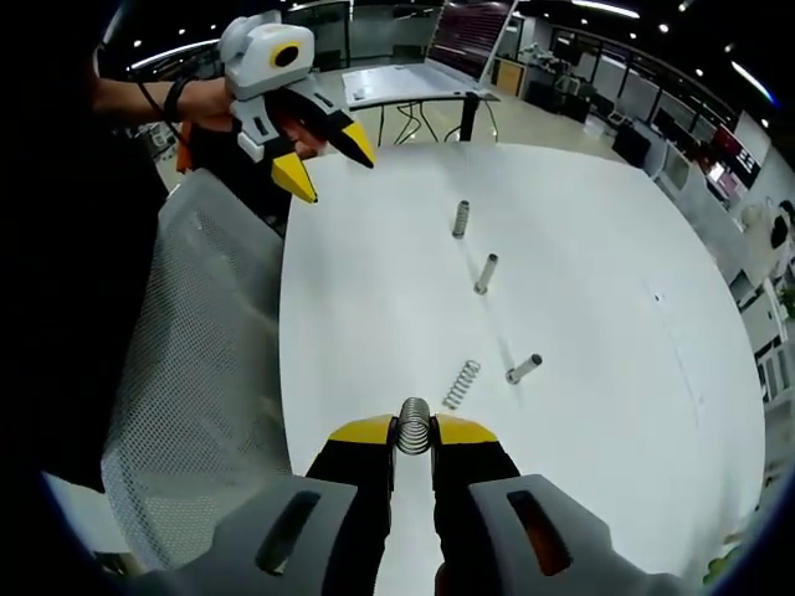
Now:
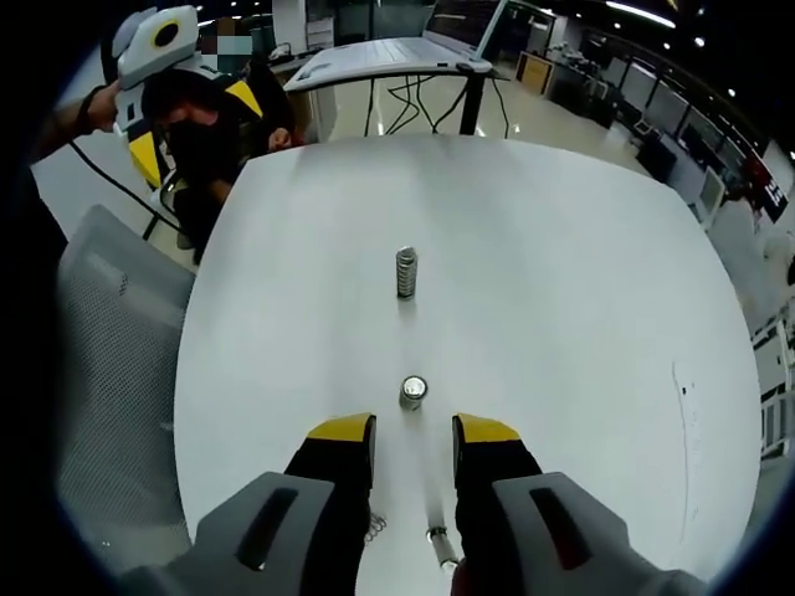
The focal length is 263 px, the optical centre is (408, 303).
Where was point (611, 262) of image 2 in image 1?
[586, 221]
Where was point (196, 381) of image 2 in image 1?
[313, 313]
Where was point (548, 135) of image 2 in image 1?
[528, 137]
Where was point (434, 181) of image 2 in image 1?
[459, 178]
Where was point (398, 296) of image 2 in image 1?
[458, 242]
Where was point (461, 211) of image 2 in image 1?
[482, 195]
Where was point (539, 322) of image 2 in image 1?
[544, 253]
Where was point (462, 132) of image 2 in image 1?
[461, 139]
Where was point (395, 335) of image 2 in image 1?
[462, 263]
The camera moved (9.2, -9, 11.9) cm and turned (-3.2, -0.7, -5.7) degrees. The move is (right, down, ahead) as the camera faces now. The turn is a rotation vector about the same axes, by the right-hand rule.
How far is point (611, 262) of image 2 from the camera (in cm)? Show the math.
In image 1: (586, 221)
Lens distortion: too large to triangulate
Estimated depth: about 26.8 cm
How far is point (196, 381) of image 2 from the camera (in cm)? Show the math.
In image 1: (313, 313)
Lens distortion: too large to triangulate
Estimated depth: about 18.2 cm
